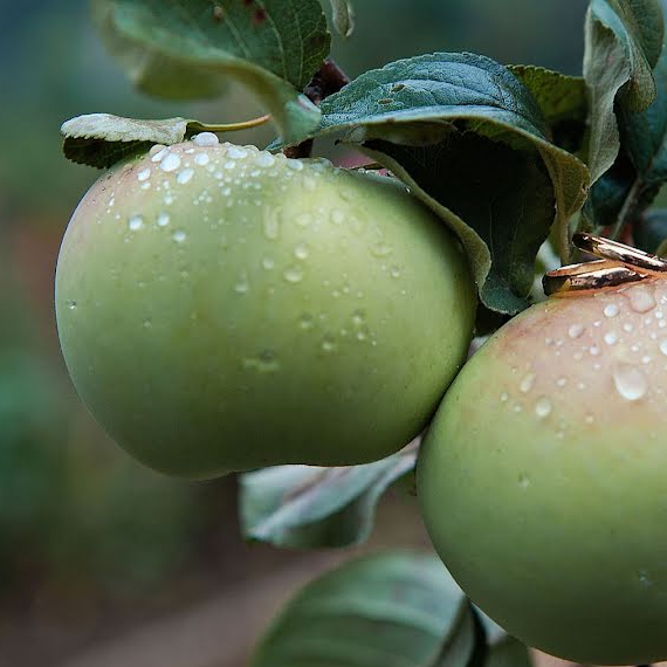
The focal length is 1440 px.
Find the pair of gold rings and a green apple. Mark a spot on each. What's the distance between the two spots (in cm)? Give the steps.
Pair of gold rings: pixel (607, 268), depth ≈ 24.5 cm
Green apple: pixel (259, 310), depth ≈ 22.6 cm
Offset across the image ≈ 5.7 cm
Depth offset = 24.5 − 22.6 = 1.9 cm
Distance = √(offset across the image² + depth offset²) = √(5.7² + 1.9²) = 6.0 cm
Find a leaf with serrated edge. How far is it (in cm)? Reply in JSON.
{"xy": [449, 112], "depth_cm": 23.2}
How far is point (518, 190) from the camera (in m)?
0.259
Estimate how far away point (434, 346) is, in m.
0.242
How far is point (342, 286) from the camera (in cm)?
22.9
